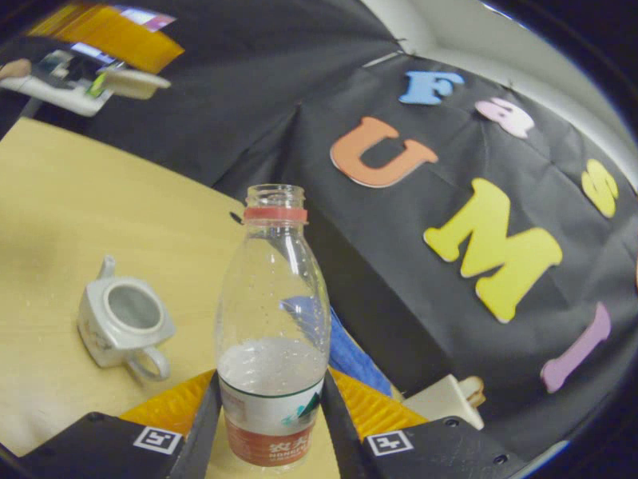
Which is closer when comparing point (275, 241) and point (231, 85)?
point (275, 241)

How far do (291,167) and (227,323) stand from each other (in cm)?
82.6

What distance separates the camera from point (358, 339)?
61.3cm

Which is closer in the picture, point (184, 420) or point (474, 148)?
point (184, 420)

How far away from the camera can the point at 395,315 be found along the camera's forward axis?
1.932ft

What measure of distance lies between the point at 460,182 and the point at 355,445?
2.503 ft

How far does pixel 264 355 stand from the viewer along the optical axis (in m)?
0.097

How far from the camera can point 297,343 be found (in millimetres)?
102

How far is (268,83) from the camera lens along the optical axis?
759 mm

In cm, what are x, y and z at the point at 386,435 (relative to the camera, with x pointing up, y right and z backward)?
(-7.6, 2.8, -6.2)

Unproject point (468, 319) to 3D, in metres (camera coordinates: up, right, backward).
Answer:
(-0.204, 0.374, -0.517)

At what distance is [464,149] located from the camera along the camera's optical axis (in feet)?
2.243

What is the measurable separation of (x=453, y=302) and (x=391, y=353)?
0.211 meters

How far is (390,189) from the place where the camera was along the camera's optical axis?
710mm

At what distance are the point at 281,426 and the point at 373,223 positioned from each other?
25.04 inches

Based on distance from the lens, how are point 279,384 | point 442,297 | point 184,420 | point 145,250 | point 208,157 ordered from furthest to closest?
point 208,157, point 442,297, point 145,250, point 279,384, point 184,420

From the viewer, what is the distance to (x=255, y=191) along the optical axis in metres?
0.113

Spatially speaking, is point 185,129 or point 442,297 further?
point 185,129

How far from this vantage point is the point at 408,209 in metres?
0.671

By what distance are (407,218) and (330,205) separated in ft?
0.744

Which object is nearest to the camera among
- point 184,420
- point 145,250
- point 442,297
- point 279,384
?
point 184,420

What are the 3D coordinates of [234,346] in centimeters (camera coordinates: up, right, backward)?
(-5.3, -3.6, -9.8)

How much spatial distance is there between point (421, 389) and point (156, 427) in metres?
0.668
